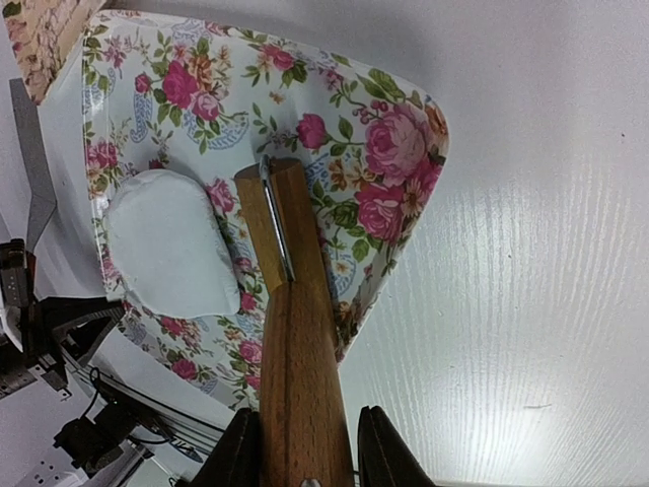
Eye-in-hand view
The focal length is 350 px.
**Say how far the point at (559,287) is from the point at (385,460). Report lengths in inches. Tell me briefly.**
Straight line: 4.6 inches.

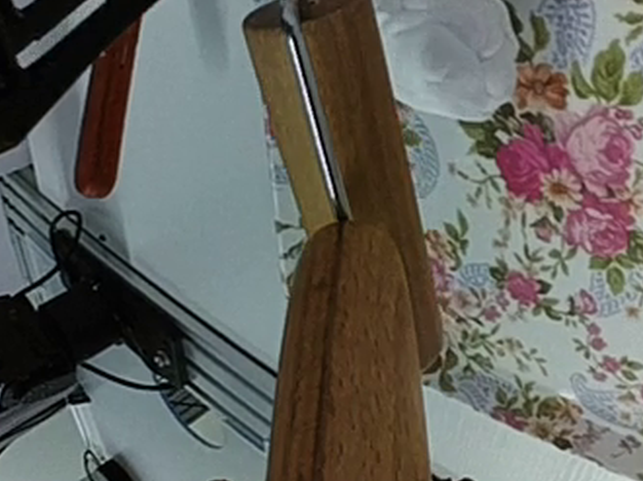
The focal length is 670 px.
**Say how far the point at (113,312) is from the point at (119,86). Report lengths in inches. Tell me briefly.**
Straight line: 12.4 inches.

